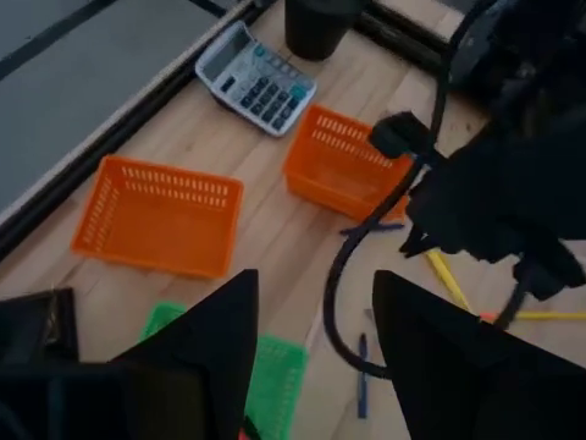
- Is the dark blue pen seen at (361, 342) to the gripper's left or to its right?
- Right.
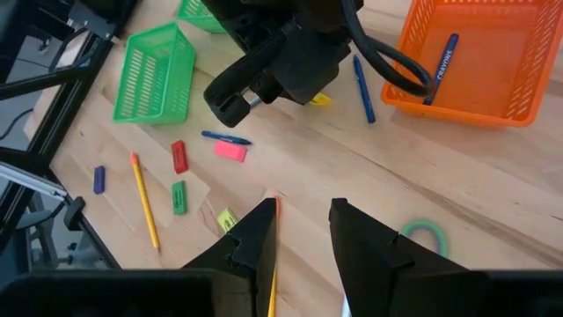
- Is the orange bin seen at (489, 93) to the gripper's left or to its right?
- Right.
